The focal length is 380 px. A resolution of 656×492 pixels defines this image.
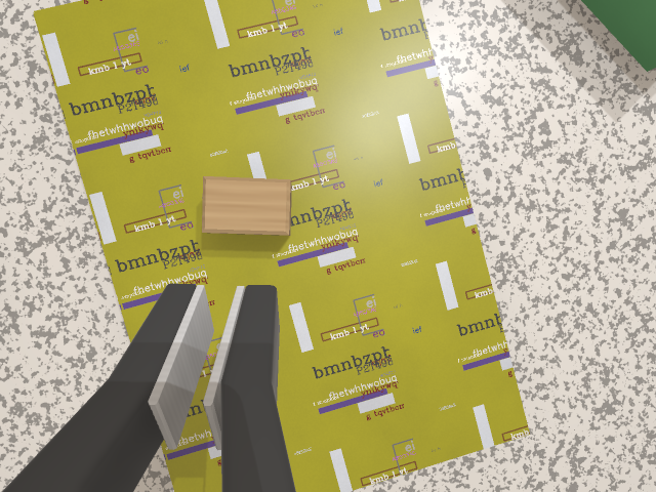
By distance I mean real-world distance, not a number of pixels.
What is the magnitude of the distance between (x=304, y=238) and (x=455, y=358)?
91 mm

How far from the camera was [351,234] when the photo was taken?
177mm

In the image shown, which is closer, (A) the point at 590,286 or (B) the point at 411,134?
(B) the point at 411,134

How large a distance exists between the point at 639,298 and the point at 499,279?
79 mm

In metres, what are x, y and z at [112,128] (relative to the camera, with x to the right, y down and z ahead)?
(-0.095, -0.052, 0.169)

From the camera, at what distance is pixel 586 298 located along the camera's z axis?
0.204 metres

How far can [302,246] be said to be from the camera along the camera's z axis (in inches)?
6.91

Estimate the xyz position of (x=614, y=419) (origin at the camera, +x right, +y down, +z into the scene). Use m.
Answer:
(0.155, 0.094, 0.206)

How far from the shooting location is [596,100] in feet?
0.662

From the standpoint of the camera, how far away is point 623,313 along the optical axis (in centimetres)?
20.5

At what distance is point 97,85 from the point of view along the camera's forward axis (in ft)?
0.550

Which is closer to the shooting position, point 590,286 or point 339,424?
point 339,424

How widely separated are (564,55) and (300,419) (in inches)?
8.93

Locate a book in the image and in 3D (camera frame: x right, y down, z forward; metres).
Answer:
(360,220), at (0.015, -0.012, 0.177)

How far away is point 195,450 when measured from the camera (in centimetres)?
17.4

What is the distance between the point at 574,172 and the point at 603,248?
0.043m

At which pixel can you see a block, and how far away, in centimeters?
(246,206), 15.0 centimeters

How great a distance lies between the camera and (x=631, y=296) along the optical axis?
20.6cm
